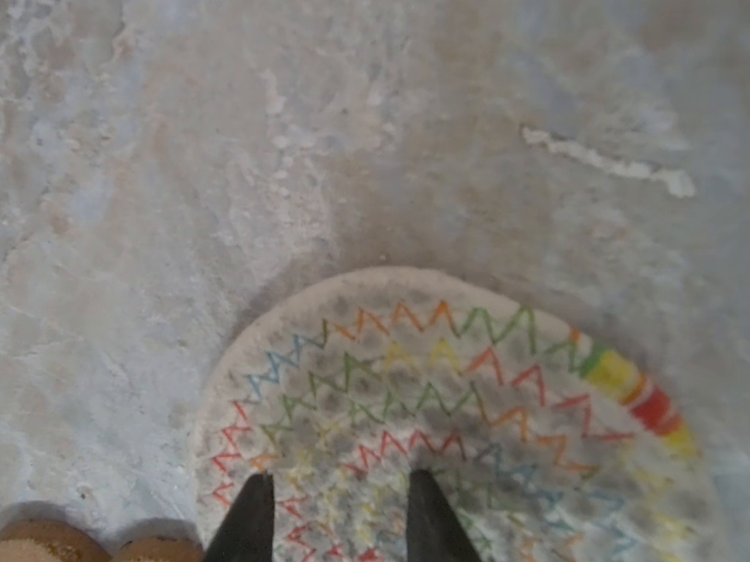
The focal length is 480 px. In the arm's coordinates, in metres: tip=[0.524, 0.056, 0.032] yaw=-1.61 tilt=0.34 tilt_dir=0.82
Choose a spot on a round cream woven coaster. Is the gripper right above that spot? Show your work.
Round cream woven coaster: at (448, 398)
Where the gripper would land: (344, 473)
Error right in the picture ≈ 0.020 m
Error up in the picture ≈ 0.020 m
Picture right, in the arm's axes = (cos(yaw), sin(yaw)) = (cos(-1.61), sin(-1.61)) = (-0.039, -0.999)
Picture up, in the arm's axes = (-sin(yaw), cos(yaw)) = (0.999, -0.039)
Move = error right × picture right + error up × picture up = 0.020 × (-0.039, -0.999) + 0.020 × (0.999, -0.039) = (0.019, -0.021) m
Goal = tip + move = (0.524, 0.056) + (0.019, -0.021) = (0.543, 0.035) m
Length of the move = √(0.019² + (-0.021)²) = 0.028 m
Lined up (within 0.02 m)? 0.028 ≥ 0.02, so no
